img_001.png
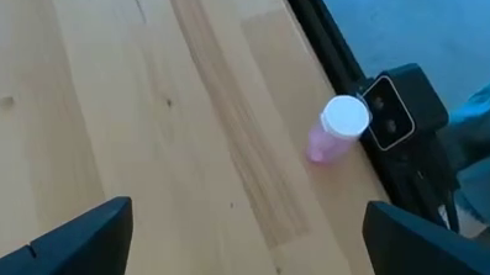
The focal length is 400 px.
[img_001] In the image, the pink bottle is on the right.
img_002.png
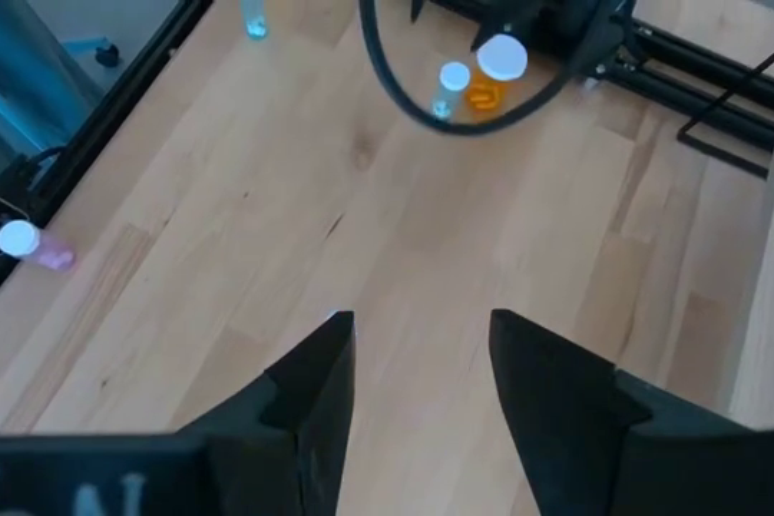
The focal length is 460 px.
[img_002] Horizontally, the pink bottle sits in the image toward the left.
